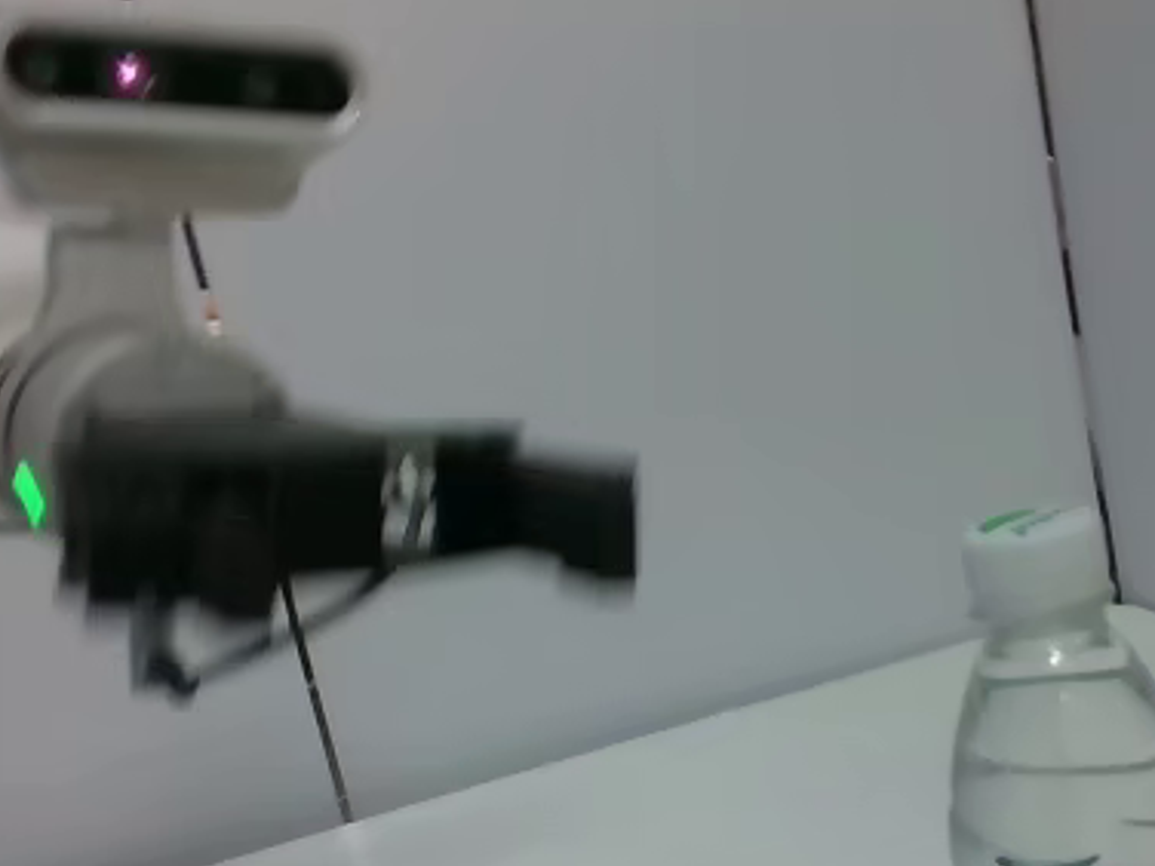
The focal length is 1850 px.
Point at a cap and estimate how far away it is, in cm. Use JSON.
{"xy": [1036, 563], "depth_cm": 41.0}
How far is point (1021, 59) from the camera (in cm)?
88.6
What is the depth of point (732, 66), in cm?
84.3
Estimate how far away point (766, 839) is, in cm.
73.9
